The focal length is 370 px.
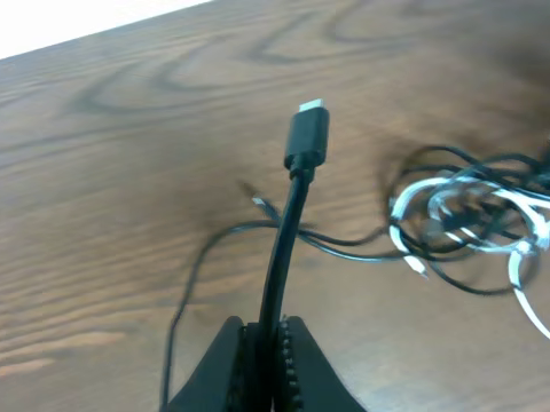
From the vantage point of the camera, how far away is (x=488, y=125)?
0.391m

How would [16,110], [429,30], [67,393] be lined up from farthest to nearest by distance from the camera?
[429,30] → [16,110] → [67,393]

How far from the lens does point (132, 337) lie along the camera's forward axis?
12.17 inches

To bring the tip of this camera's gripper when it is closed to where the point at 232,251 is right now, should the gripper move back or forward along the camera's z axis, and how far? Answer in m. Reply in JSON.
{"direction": "forward", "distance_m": 0.243}

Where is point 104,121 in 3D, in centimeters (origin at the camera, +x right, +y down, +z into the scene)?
(-18.1, -8.9, 38.9)

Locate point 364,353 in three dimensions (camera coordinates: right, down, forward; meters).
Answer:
(0.074, 0.121, 0.307)

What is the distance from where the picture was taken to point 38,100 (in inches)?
15.73

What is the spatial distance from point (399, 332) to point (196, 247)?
19.0 centimetres

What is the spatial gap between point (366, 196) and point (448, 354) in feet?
0.498

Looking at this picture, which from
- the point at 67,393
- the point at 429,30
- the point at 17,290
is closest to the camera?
the point at 67,393

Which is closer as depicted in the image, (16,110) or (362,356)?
(362,356)

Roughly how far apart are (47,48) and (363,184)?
0.395 metres

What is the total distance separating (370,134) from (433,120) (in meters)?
0.070

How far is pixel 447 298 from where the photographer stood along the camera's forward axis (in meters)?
0.324

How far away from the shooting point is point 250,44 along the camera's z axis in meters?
0.430

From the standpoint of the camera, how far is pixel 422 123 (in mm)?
391

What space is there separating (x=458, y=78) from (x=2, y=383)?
0.526 metres

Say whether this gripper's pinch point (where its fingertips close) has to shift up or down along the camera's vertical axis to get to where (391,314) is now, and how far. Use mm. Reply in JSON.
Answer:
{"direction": "down", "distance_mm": 58}

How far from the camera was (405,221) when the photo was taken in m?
0.349

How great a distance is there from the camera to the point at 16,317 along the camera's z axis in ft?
1.028

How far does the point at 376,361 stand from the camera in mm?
305

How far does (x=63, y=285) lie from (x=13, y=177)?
0.426 ft

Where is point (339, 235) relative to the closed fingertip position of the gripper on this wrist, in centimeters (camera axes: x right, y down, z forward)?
(6.3, -0.7, 24.9)

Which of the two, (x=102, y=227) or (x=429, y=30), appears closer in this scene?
(x=102, y=227)

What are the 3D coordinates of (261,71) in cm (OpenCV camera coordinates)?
(-1.5, -15.0, 41.5)

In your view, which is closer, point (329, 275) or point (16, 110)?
point (329, 275)

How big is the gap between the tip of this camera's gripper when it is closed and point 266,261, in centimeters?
23.9
